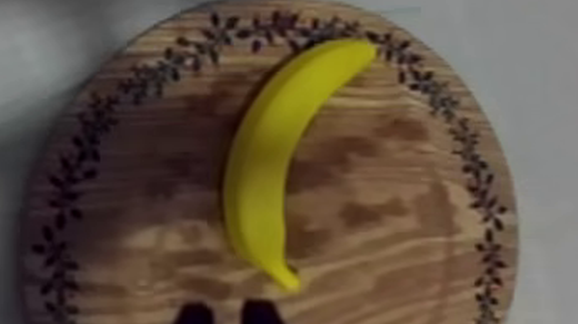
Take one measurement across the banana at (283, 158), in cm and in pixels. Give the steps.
Actual size ~ 12.5 cm
Edge pixels: (250, 261), (322, 44)
Size in pixels = sqrt((322 - 250)**2 + (261 - 44)**2) = 229 px
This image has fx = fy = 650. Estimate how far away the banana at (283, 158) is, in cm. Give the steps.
Distance = focal length * actual size / size in pixels = 650 * 12.5 / 229 = 35.5 cm
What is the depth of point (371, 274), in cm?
39.0
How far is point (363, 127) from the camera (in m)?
0.388
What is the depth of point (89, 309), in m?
0.348
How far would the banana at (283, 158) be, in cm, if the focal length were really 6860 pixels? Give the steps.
Distance = focal length * actual size / size in pixels = 6860 * 12.5 / 229 = 374.5 cm
